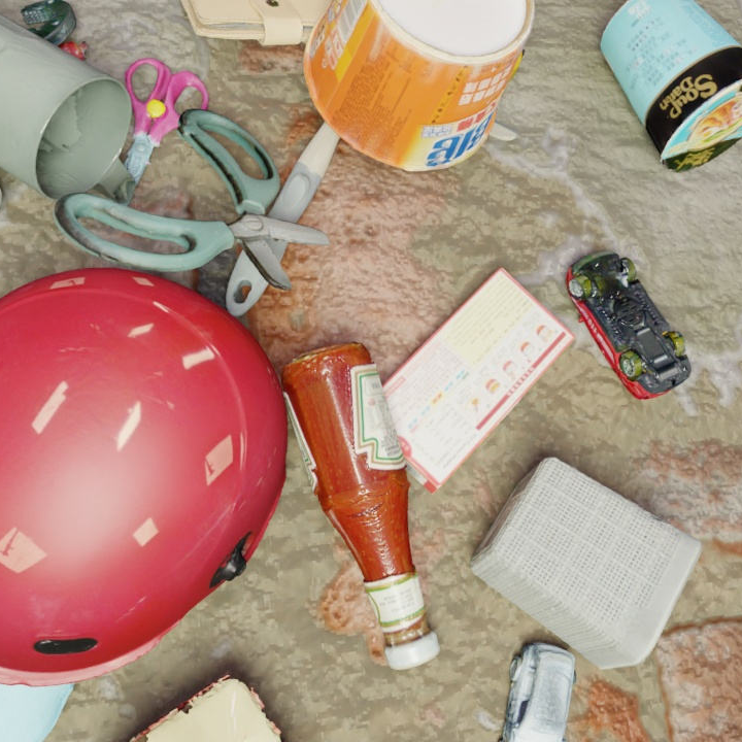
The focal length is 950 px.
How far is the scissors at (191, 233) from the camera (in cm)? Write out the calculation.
Edge pixels: (90, 254), (252, 137)
Real span across the view ≈ 12.7 cm
Apparent span = √((252 − 90)² + (254 − 137)²) = 200 px
Distance from the camera = focal length × real span / apparent span = 950 × 12.7 / 200 = 60.3 cm
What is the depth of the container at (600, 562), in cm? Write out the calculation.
Edge pixels: (498, 513), (670, 615)
Real span across the view ≈ 13.1 cm
Apparent span = √((670 − 498)² + (615 − 513)²) = 200 px
Distance from the camera = focal length × real span / apparent span = 950 × 13.1 / 200 = 62.2 cm
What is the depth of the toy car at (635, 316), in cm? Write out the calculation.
Edge pixels: (582, 257), (672, 390)
Real span across the view ≈ 11.9 cm
Apparent span = √((672 − 582)² + (390 − 257)²) = 161 px
Distance from the camera = focal length × real span / apparent span = 950 × 11.9 / 161 = 70.2 cm
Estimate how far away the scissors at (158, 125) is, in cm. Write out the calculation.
Edge pixels: (136, 60), (136, 183)
Real span across the view ≈ 8.7 cm
Apparent span = 183 − 60 = 123 px
Distance from the camera = focal length × real span / apparent span = 950 × 8.7 / 123 = 67.2 cm
